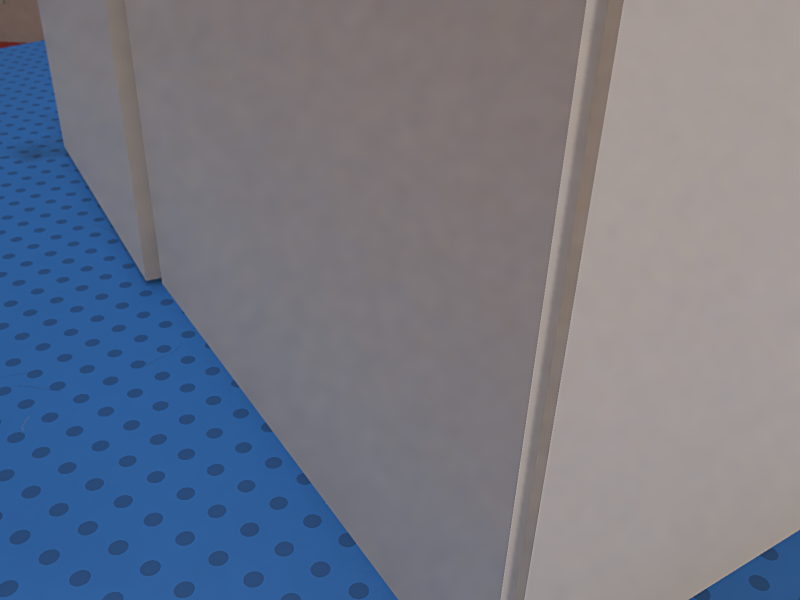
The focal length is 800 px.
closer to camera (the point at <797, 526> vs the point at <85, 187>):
The point at <797, 526>
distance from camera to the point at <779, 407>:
0.252 m
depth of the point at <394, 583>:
0.278 m
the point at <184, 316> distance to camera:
0.436 m
